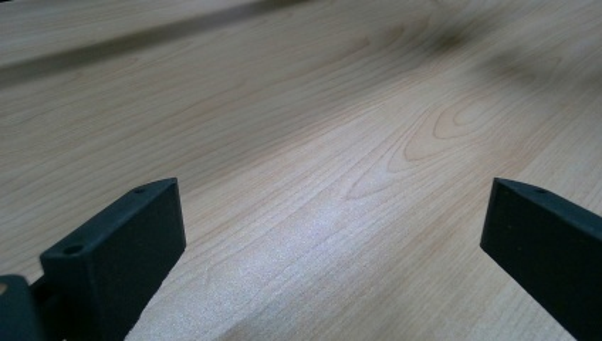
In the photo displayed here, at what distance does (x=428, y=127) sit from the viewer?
0.13 m

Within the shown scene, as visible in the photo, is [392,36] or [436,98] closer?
[436,98]

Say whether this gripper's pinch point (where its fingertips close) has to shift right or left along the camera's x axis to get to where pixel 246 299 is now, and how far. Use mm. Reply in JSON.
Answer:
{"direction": "left", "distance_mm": 23}

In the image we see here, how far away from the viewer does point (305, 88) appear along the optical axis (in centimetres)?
14.7

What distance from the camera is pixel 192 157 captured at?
0.11 m

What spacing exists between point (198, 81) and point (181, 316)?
4.44 inches

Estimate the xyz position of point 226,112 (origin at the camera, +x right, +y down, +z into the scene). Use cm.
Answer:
(-3.2, -2.5, 13.2)

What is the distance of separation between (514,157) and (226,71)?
0.14 meters

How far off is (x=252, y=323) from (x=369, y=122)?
0.09 meters

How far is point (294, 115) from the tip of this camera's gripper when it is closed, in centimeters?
3.8

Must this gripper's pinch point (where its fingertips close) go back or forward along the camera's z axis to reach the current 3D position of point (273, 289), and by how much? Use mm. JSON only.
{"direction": "back", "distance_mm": 36}

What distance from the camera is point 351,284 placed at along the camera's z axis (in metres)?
0.08

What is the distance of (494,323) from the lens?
2.86 inches

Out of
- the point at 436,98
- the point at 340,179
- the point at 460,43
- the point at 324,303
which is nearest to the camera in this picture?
the point at 324,303

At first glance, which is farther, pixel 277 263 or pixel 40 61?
pixel 40 61

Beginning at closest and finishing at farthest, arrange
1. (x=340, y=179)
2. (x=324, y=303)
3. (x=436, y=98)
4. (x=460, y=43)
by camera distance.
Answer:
(x=324, y=303) → (x=340, y=179) → (x=436, y=98) → (x=460, y=43)

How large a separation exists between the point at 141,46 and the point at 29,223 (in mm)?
128

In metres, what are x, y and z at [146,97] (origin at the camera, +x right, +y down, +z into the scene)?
(-0.071, -0.034, 0.141)

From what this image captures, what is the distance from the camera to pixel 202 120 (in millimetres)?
129

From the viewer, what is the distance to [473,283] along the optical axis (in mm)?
80

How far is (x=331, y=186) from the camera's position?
10.3cm

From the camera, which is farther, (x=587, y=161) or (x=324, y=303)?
(x=587, y=161)

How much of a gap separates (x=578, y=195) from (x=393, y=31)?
5.56 inches

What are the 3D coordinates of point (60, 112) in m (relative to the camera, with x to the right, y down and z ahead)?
(-0.104, -0.025, 0.131)

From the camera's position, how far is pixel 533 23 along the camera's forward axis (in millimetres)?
210

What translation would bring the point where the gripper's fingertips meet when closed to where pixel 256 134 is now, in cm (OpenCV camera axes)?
(-2.7, -2.2, 0.9)

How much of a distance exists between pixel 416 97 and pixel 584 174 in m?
0.07
